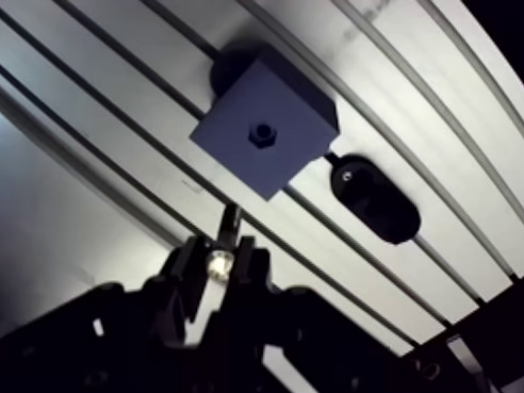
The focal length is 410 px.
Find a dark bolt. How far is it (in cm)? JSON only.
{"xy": [263, 133], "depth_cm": 28.1}
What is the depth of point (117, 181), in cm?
37.8
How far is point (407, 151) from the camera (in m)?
0.35
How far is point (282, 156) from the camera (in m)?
0.28
